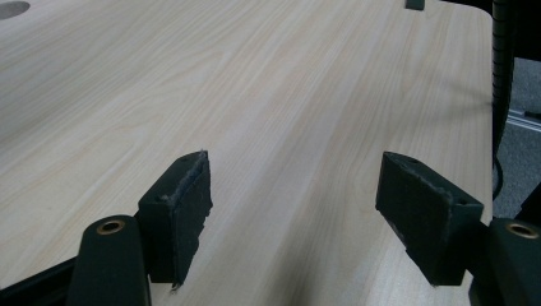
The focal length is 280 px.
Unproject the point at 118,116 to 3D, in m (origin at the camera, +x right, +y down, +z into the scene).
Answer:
(-0.118, -0.028, 0.214)

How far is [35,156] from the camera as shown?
0.19 metres

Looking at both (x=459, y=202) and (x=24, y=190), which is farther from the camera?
(x=24, y=190)

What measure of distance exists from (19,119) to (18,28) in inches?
6.08

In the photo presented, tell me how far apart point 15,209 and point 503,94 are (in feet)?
1.15

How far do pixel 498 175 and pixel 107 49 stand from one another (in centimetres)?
124.5

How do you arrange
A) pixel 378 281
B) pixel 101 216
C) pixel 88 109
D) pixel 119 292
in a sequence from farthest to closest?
1. pixel 88 109
2. pixel 101 216
3. pixel 378 281
4. pixel 119 292

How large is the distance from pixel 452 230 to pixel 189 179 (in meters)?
0.07

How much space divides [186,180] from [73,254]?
0.392ft

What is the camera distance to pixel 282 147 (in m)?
0.20

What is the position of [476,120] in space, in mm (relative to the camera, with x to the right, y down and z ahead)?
(162, -25, 214)

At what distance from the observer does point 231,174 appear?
0.598ft

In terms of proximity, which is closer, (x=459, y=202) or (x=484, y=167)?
(x=459, y=202)

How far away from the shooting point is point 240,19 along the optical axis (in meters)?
0.31

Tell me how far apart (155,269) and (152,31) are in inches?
11.32

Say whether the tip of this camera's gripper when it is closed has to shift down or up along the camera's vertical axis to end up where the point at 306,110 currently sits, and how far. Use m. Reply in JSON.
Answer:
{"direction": "up", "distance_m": 0.040}

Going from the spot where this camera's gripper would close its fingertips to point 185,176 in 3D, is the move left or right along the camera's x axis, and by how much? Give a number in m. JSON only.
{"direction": "left", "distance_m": 0.035}

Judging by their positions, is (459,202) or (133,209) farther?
(133,209)

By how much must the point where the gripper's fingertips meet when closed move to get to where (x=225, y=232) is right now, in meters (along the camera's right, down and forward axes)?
(-0.036, 0.039, 0.046)

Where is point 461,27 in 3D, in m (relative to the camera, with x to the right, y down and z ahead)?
(0.211, -0.137, 0.300)

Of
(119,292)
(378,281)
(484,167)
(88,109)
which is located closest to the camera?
(119,292)

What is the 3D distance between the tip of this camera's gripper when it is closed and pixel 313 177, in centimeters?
7.2

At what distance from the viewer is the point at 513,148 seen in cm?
106.8

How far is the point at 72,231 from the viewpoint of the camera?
0.16 metres

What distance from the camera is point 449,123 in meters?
0.21

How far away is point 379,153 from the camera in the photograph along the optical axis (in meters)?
0.19

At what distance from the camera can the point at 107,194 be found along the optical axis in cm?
17.2
